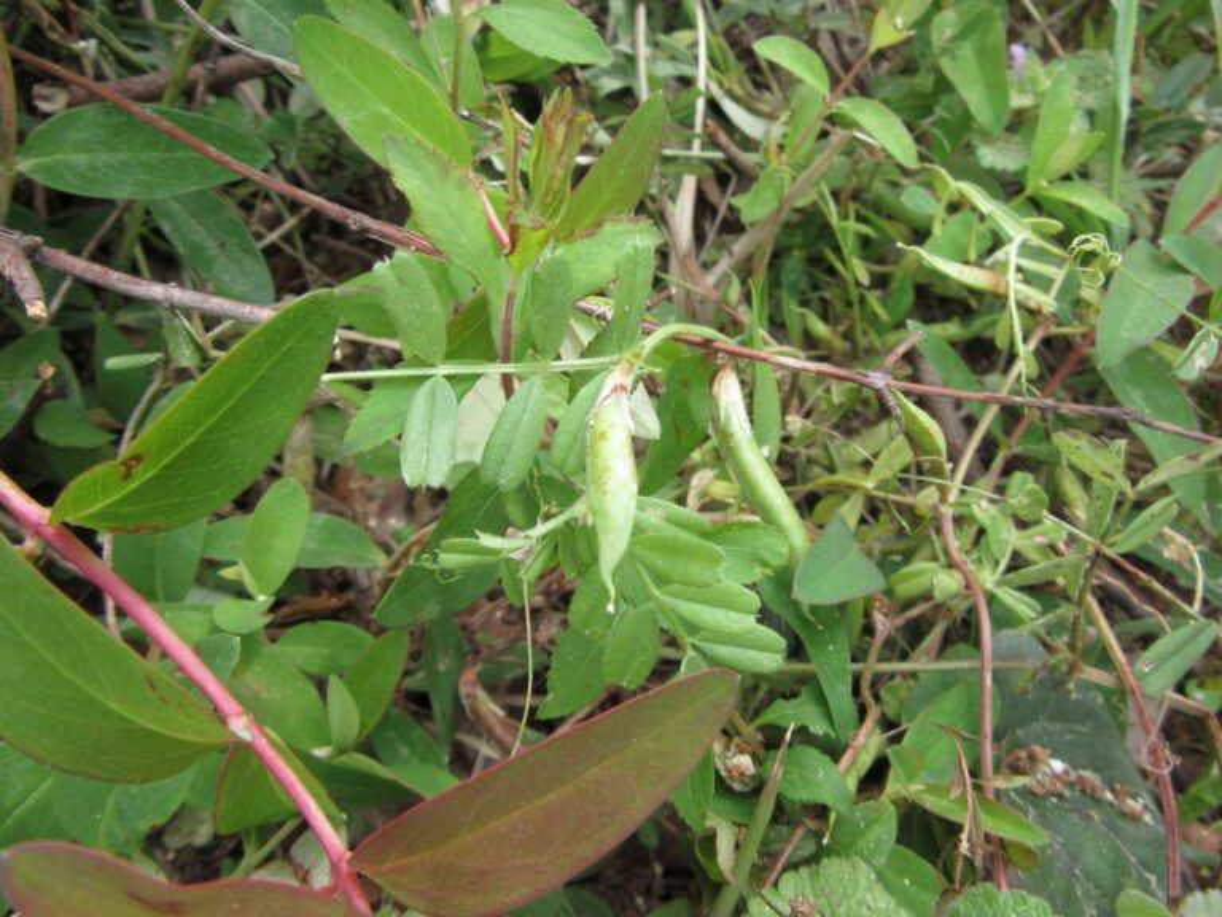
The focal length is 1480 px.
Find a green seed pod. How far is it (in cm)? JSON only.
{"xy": [611, 472], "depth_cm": 17.3}
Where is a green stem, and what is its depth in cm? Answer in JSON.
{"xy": [470, 370], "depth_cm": 20.0}
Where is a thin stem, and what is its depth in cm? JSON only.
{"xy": [237, 166], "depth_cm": 24.1}
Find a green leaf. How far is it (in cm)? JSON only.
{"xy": [546, 804], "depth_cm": 17.5}
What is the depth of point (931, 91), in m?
0.313
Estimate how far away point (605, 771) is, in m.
0.174
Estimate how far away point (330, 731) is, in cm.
24.0
